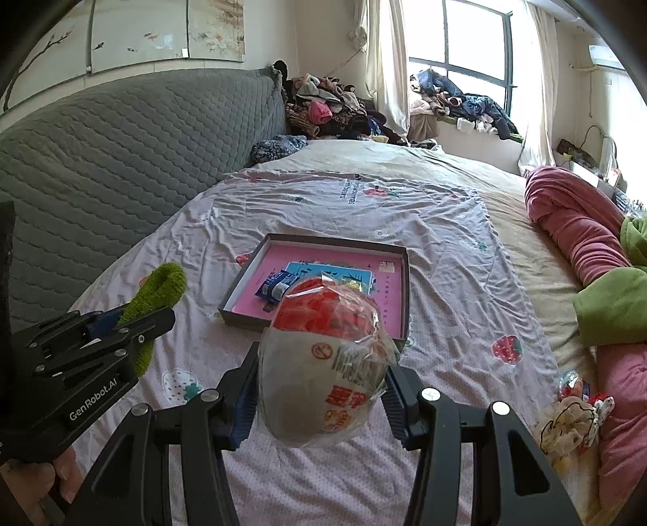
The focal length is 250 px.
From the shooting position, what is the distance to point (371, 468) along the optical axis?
0.715ft

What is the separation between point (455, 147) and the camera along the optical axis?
6.810 feet

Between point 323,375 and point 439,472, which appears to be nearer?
point 439,472

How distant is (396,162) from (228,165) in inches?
31.52

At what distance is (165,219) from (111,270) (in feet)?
0.992

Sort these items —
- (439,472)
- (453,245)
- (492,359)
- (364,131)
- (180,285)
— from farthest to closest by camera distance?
(364,131) > (453,245) > (492,359) > (180,285) > (439,472)

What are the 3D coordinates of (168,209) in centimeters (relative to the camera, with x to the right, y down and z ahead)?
(-54.9, -26.5, 74.2)

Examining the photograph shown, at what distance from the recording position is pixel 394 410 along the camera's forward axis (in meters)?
0.077

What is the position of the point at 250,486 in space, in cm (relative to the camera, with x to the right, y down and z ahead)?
(-7.9, 22.8, 20.1)

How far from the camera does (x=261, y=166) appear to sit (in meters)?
1.053

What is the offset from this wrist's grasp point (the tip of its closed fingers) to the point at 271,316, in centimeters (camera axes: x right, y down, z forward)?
(-8.4, 1.9, 27.6)

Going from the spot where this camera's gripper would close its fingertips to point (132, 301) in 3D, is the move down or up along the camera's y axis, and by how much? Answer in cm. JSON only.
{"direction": "up", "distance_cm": 2.3}

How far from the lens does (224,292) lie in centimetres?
45.3

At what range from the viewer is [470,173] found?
0.988m

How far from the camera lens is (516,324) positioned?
35.1 centimetres

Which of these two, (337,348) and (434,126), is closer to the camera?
(337,348)

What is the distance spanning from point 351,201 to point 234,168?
0.711 meters

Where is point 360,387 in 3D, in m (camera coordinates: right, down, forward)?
(0.013, 0.034, 0.076)

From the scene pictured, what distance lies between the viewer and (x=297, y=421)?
73 mm

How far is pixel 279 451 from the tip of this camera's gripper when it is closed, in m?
0.201

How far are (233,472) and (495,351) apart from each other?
16.40 inches

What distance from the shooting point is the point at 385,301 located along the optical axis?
41.6cm

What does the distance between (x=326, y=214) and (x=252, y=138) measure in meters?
0.884

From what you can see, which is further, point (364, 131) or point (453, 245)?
point (364, 131)

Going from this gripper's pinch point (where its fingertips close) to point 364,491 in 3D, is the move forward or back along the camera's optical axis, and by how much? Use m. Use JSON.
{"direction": "forward", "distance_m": 0.068}

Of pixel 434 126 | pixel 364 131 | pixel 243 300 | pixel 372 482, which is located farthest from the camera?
pixel 434 126

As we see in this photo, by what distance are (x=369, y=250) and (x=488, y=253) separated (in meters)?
0.305
